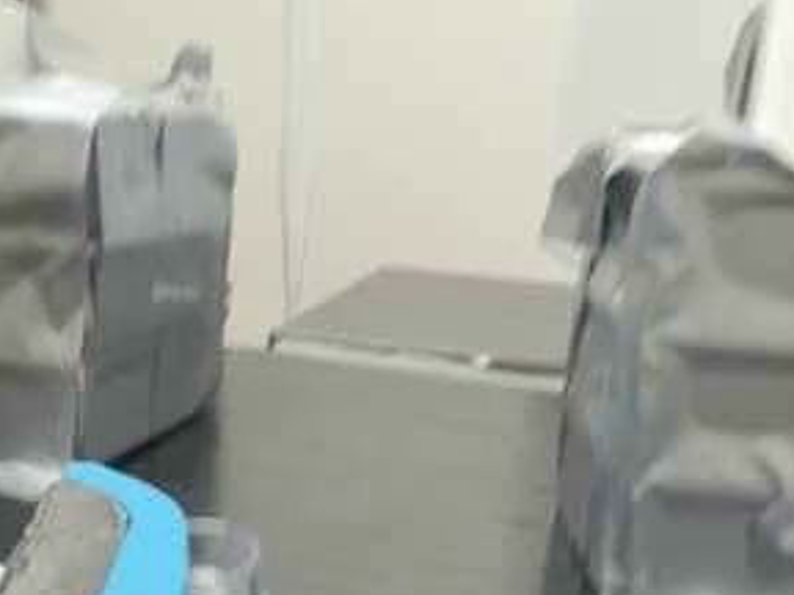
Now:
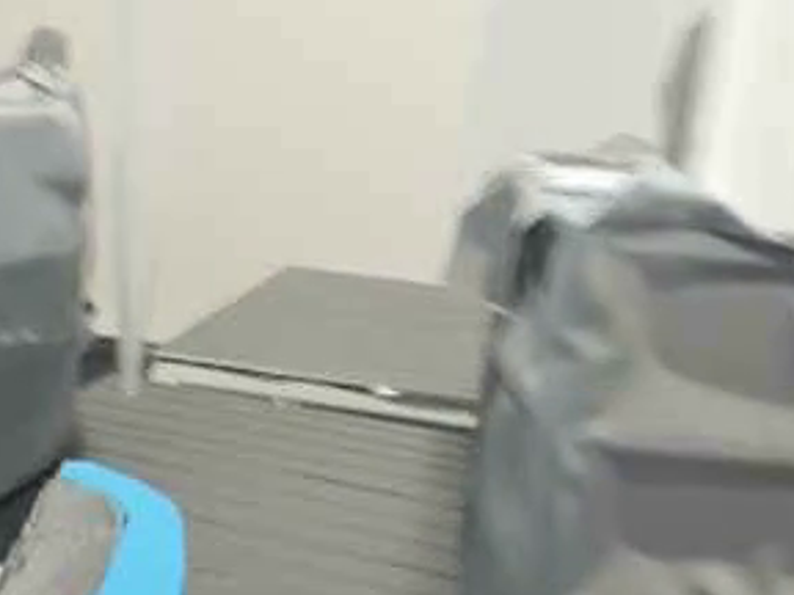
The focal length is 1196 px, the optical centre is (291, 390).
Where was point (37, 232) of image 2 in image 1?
[197, 208]
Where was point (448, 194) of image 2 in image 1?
[531, 204]
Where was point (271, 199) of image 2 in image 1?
[362, 213]
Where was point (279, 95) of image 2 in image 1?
[370, 114]
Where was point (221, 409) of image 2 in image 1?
[340, 371]
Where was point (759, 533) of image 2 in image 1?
out of view
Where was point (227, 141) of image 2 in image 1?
[320, 160]
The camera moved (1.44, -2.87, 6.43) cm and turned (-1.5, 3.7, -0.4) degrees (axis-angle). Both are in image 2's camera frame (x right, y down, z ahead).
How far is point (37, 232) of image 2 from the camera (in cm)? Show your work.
Match in image 1: (197, 208)
Lens distortion: small
Without the rotation = (197, 208) rotated by (1.5, -3.7, 0.4) degrees = (120, 173)
Shift in x = 120 − 37 = 83 px
Pixels from centre = 120 − 291 = -171 px
Depth = (focal length × move right − pixels from centre × move ahead) / shift = (1196 × 1.44 − (-171) × 6.43) / 83 = (1722.24 − (-1099.53)) / 83 = 2821.77 / 83 = 34.0 cm
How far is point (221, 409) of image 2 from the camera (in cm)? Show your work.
Match in image 1: (340, 371)
Lens distortion: small
Without the rotation = (340, 371) rotated by (1.5, -3.7, 0.4) degrees = (263, 340)
Shift in y = 340 − 409 = -69 px
Pixels from centre = 340 − 390 = -50 px
Depth = (focal length × move down − pixels from centre × move ahead) / shift = (1196 × (-2.87) − (-50) × 6.43) / (-69) = (-3432.52 − (-321.5)) / (-69) = -3111.02 / (-69) = 45.1 cm
